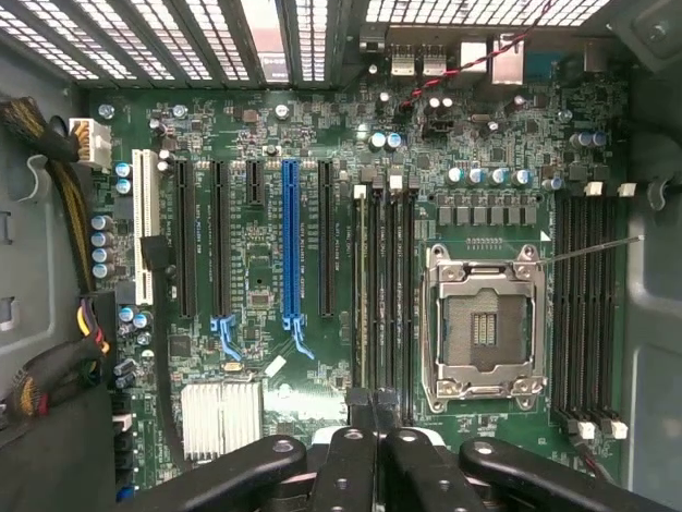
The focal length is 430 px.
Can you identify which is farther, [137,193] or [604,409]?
[604,409]

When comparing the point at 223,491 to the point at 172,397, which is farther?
the point at 172,397

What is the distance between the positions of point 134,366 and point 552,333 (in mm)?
255

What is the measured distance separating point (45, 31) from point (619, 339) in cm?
34.6

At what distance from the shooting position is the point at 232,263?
0.254 meters

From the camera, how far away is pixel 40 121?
18.1cm

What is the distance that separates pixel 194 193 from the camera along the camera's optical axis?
0.250 metres

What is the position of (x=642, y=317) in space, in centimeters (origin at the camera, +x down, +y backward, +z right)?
(3.7, -25.7, 18.2)

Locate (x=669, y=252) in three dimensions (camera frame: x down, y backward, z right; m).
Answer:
(-0.002, -0.241, 0.187)

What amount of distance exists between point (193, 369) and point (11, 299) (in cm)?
10.0

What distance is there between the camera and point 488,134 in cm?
25.4

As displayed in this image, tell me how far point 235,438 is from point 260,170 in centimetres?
15.6

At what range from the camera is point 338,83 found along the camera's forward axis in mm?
247

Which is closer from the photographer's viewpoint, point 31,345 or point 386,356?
point 31,345

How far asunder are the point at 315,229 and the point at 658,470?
9.59 inches

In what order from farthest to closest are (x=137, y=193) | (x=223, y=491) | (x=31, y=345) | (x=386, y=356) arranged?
1. (x=386, y=356)
2. (x=137, y=193)
3. (x=31, y=345)
4. (x=223, y=491)

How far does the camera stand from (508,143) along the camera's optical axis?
0.259 m

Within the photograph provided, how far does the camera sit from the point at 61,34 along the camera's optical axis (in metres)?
0.182

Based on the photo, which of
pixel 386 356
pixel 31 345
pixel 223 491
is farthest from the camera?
pixel 386 356

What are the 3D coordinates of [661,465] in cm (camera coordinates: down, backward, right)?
(12.0, -24.2, 18.4)

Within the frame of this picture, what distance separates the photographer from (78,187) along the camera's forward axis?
0.231 meters

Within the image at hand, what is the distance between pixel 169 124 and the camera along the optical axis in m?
0.249

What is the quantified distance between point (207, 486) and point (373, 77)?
22.9 cm
